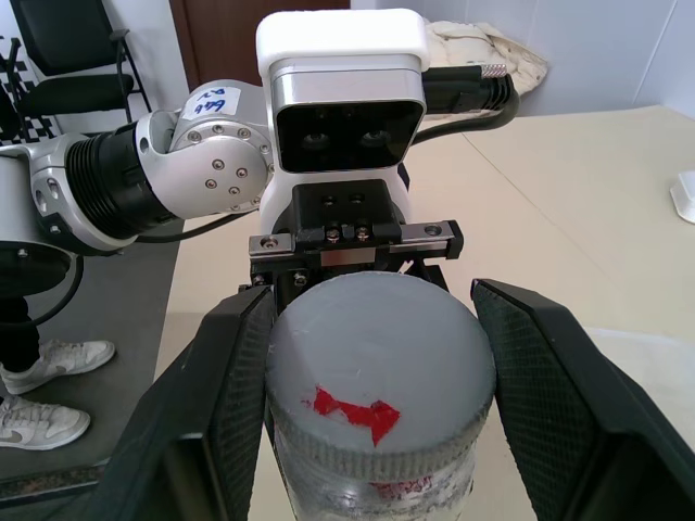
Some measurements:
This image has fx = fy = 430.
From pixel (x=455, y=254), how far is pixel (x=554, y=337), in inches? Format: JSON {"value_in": 3.3}
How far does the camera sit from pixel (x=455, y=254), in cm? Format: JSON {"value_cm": 15.1}
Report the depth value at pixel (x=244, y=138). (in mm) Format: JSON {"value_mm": 200}
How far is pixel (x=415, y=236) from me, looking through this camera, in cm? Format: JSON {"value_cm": 14.5}
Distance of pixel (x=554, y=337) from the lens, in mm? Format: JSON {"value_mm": 69}
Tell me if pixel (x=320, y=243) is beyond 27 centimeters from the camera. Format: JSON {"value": false}
